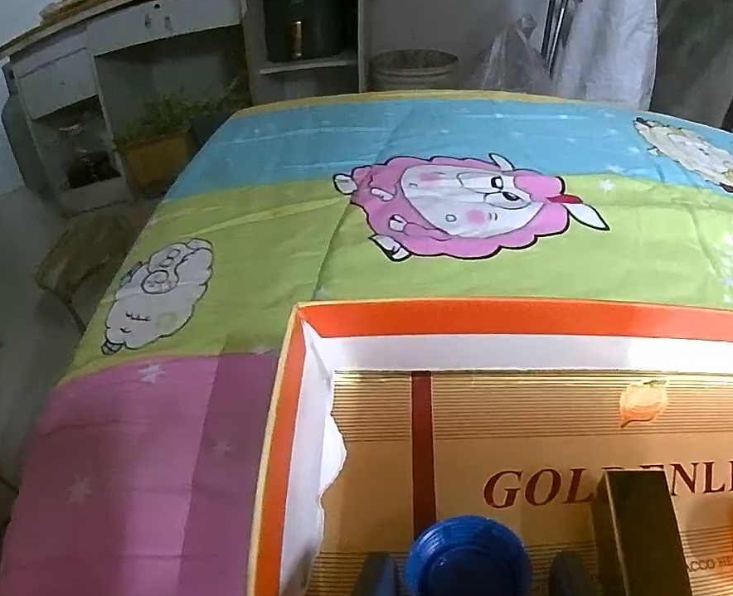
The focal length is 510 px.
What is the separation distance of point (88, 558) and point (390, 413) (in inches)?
4.28

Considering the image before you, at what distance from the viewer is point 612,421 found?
143mm

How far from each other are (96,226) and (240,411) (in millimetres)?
1084

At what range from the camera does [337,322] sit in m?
0.152

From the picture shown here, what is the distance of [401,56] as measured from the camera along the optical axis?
1673 millimetres

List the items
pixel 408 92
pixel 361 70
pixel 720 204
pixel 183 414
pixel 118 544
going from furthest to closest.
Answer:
pixel 361 70, pixel 408 92, pixel 720 204, pixel 183 414, pixel 118 544

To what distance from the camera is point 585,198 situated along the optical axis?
0.247 metres

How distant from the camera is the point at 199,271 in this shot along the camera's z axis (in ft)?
0.743

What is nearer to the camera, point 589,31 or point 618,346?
point 618,346

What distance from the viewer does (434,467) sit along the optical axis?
13.8 cm

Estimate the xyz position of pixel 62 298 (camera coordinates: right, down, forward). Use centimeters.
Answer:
(-64.9, -4.4, 95.0)

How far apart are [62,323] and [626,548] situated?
4.894 ft

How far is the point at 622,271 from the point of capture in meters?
0.202

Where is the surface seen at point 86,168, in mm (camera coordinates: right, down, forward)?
(-1051, -542, 1662)

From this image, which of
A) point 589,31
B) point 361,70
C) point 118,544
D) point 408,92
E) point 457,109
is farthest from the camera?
point 361,70

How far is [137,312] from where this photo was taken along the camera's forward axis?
0.691 feet

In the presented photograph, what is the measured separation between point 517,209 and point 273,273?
0.119 m

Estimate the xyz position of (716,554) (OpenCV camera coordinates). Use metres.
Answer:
(0.097, 0.068, 0.103)

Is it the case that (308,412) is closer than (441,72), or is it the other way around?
(308,412)

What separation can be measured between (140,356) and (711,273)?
252 millimetres

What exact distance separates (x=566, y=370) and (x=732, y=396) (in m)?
0.064

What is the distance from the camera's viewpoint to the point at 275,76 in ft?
4.844

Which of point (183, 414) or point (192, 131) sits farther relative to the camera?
point (192, 131)
